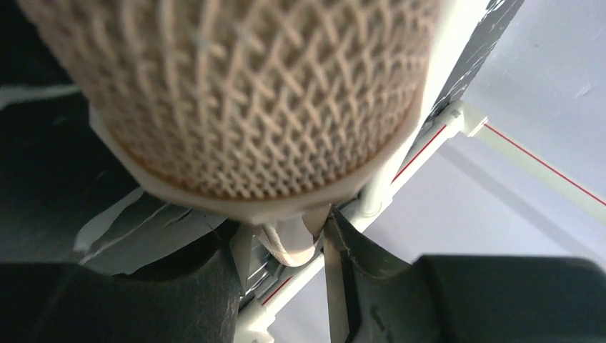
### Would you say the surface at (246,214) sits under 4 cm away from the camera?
no

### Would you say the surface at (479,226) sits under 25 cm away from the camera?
no

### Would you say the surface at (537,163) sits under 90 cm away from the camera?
yes

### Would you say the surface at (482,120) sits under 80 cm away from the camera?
yes

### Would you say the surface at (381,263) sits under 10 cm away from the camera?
yes

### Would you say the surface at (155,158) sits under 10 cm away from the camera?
yes

